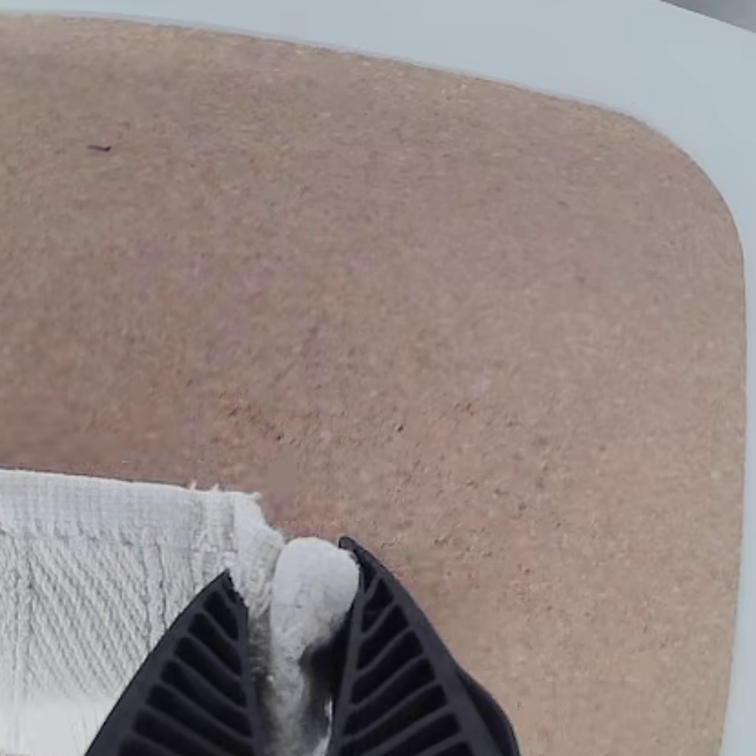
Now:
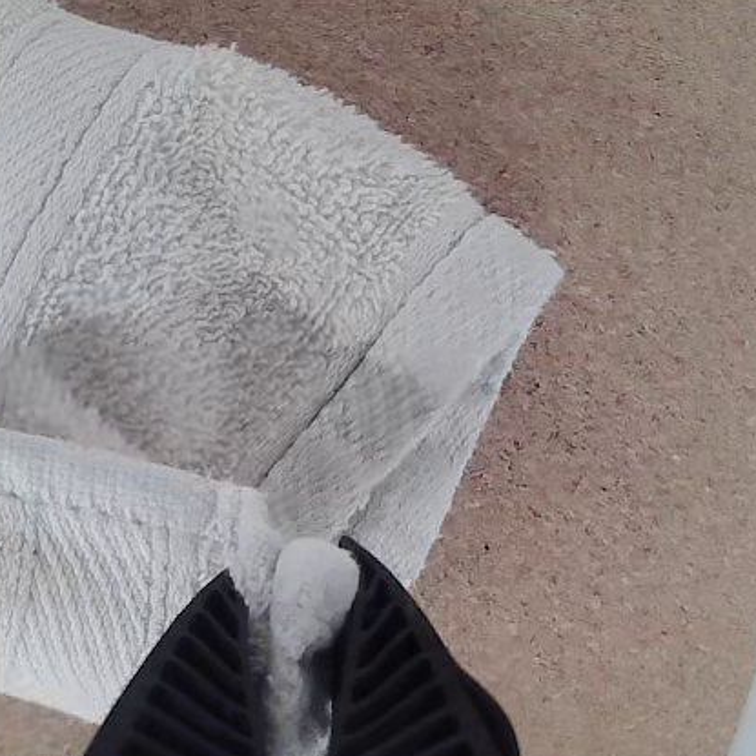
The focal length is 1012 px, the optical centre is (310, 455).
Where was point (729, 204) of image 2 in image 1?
[598, 708]
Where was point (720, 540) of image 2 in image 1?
out of view
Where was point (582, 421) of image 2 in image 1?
out of view
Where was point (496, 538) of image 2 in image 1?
out of view
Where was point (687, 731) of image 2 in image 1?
out of view
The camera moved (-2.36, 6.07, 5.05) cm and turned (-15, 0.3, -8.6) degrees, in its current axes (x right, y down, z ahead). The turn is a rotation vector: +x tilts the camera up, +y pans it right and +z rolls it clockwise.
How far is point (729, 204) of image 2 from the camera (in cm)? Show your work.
Same point in image 1: (598, 708)
Lens distortion: too large to triangulate
Depth by eye: about 18.2 cm
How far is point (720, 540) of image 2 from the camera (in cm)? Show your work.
Same point in image 1: out of view, so can't triangulate
Depth by eye: about 18.6 cm
